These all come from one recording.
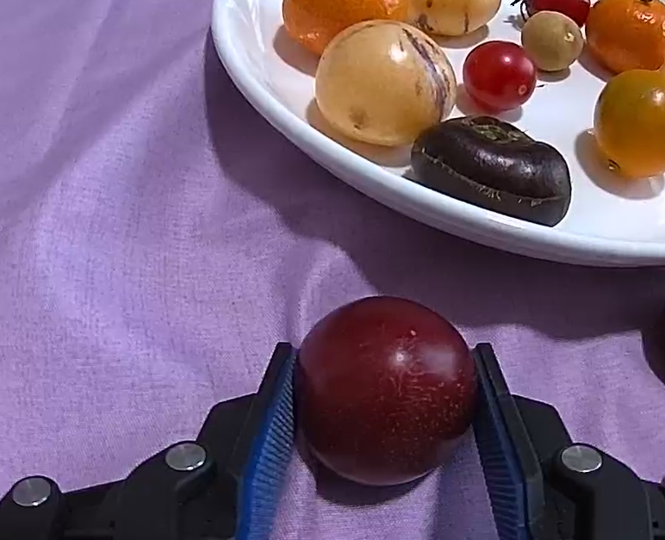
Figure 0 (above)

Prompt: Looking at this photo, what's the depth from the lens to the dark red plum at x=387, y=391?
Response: 9.7 cm.

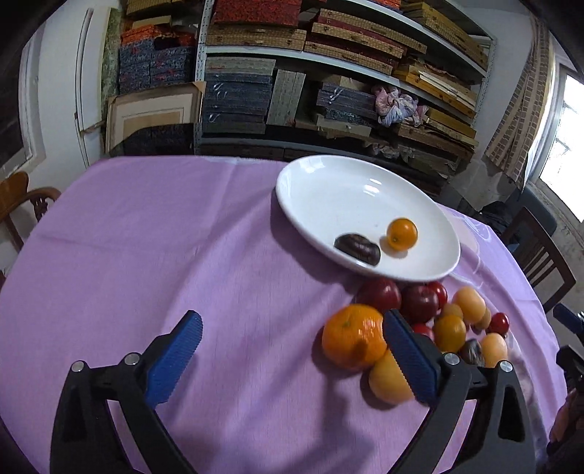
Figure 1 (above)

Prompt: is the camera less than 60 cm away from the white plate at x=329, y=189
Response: Yes.

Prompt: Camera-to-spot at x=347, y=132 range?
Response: 122.3 cm.

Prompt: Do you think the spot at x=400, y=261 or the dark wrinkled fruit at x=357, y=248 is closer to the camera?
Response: The dark wrinkled fruit at x=357, y=248.

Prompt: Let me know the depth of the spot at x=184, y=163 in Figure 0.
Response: 16.6 cm.

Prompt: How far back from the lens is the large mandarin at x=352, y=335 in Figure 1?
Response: 12.8 cm.

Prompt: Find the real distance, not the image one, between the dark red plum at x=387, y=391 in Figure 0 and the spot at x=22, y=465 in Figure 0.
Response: 9.0 cm.

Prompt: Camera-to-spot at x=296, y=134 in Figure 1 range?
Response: 126.0 cm.

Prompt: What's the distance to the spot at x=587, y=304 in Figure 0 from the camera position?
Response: 14.7 cm.

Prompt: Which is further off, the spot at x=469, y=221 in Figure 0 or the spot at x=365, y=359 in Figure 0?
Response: The spot at x=469, y=221 in Figure 0.

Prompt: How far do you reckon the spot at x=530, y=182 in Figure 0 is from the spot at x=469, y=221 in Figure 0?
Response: 2.4 cm.

